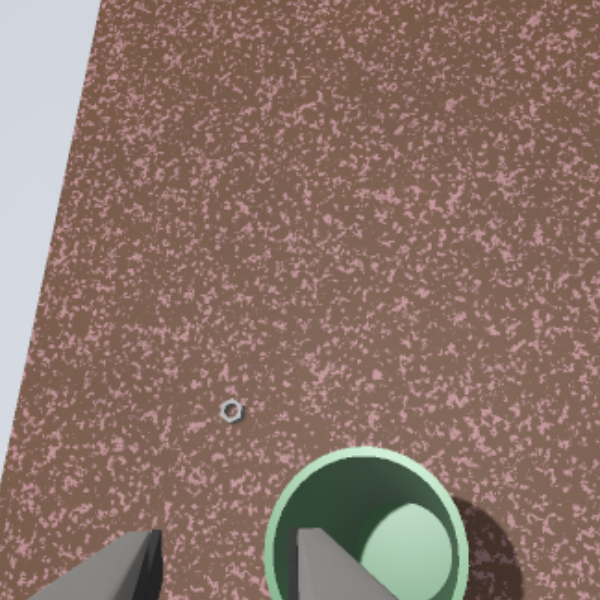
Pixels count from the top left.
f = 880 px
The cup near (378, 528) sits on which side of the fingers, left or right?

right

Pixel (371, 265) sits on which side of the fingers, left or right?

right

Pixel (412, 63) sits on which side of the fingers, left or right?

right

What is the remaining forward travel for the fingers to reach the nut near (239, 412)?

25.5cm

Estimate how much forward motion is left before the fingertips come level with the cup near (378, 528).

21.7cm

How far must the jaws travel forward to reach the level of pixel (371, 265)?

28.0cm

